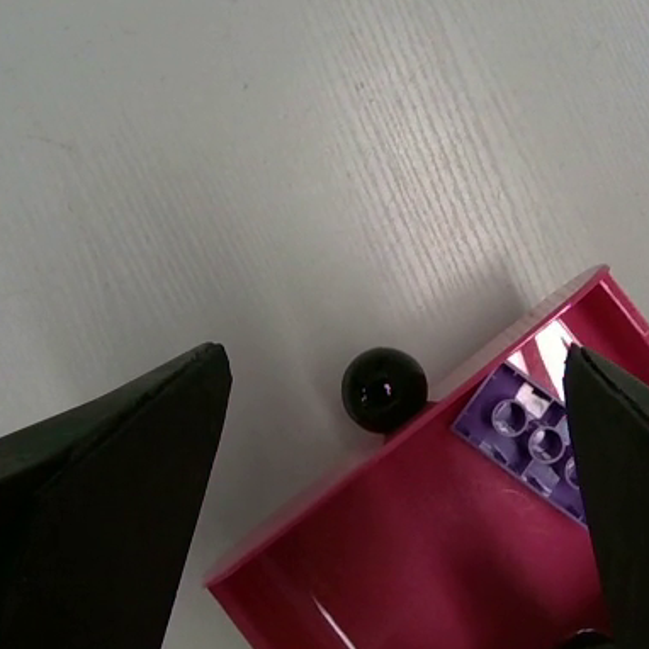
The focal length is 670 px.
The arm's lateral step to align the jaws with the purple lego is 3.8 centimeters right.
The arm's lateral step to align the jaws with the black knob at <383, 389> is 0.8 centimeters left.
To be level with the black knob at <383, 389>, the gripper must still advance 3.6 centimeters.
